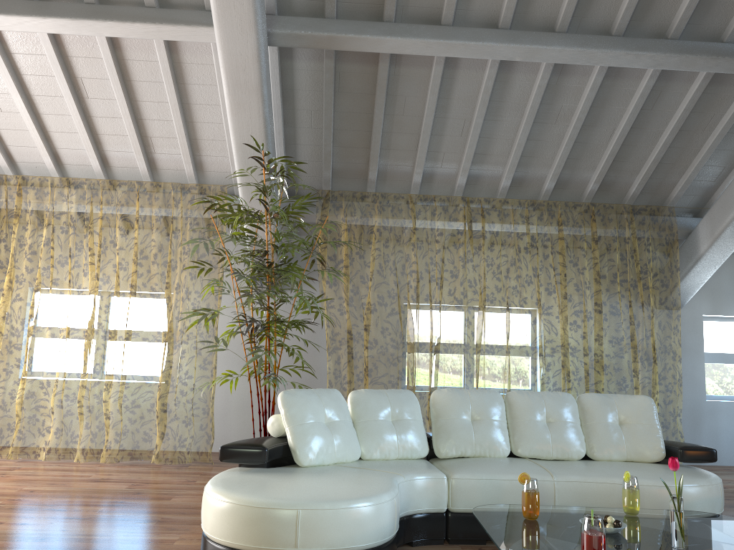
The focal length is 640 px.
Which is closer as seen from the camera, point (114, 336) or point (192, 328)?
point (192, 328)

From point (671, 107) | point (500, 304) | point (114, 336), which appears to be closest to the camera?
point (671, 107)

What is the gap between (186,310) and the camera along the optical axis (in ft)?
39.0

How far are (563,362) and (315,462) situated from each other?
12.0 m

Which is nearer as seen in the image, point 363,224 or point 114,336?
point 363,224

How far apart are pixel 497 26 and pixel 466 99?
700 millimetres

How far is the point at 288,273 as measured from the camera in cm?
455

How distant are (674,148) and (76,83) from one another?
5216 mm

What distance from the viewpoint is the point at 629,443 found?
12.9 feet

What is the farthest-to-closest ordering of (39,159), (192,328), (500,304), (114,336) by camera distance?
1. (114,336)
2. (192,328)
3. (500,304)
4. (39,159)

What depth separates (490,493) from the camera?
3.40 metres

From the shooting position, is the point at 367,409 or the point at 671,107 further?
the point at 671,107

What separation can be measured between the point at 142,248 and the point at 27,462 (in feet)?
28.2

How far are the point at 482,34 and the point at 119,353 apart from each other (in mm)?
10770

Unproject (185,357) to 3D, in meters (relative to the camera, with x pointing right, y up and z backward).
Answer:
(-3.56, -1.62, -12.44)

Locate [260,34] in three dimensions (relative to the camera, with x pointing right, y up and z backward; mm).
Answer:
(-699, 1580, -4177)

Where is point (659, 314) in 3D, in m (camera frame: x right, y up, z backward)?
(5.23, -0.71, -11.39)

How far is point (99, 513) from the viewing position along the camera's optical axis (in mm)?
3783

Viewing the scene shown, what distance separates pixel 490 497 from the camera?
3399 millimetres

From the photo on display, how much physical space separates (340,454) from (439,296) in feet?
27.2

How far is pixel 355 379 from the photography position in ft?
39.0

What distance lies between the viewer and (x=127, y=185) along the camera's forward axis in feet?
44.4

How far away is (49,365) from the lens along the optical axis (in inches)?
525
